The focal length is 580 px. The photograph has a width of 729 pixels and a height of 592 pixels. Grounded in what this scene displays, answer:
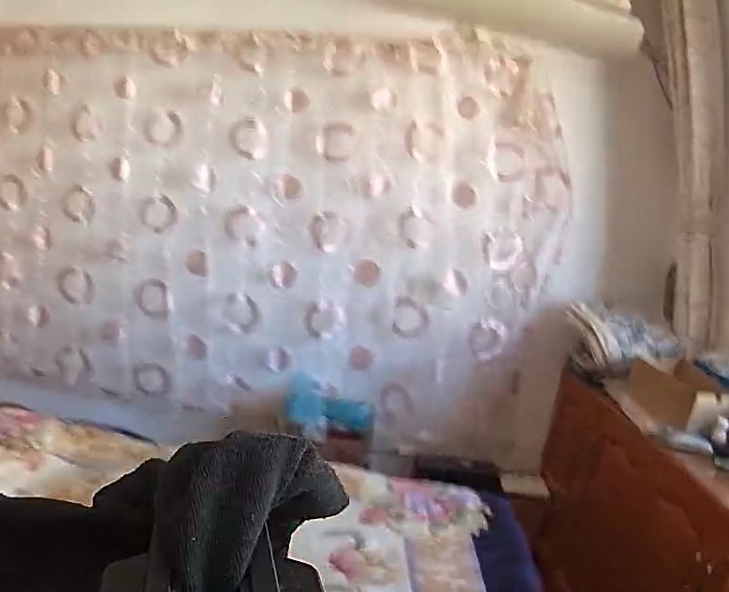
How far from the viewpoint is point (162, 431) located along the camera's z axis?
2191mm

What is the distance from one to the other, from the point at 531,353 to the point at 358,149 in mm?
1004

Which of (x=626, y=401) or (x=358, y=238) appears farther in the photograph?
(x=358, y=238)

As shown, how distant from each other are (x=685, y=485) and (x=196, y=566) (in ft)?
5.13

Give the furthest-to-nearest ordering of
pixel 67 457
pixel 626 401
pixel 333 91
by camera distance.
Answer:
pixel 333 91
pixel 626 401
pixel 67 457

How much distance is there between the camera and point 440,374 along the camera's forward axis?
2227mm

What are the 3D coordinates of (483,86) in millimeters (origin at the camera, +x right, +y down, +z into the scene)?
(490, -801, 2149)

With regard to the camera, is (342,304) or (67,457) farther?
(342,304)

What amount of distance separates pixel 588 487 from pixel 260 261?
141.7 cm

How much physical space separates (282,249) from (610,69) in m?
1.57

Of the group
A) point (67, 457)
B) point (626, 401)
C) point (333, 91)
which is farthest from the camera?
point (333, 91)

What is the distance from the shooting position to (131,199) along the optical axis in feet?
6.88

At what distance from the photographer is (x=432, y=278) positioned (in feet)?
7.22

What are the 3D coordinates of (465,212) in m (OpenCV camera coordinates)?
(0.387, -0.313, 2.185)

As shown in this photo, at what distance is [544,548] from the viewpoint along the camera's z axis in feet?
6.52

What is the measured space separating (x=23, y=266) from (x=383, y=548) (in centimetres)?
182.0

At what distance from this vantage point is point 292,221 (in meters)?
2.16

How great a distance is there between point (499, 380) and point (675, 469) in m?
0.93

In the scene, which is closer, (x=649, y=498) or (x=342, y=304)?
(x=649, y=498)

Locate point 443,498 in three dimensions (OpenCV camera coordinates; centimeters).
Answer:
(22.1, 51.2, 146.1)

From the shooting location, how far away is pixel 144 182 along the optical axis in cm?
209.7

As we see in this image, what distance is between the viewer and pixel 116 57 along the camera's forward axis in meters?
2.04

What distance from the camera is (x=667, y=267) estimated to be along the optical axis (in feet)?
7.31
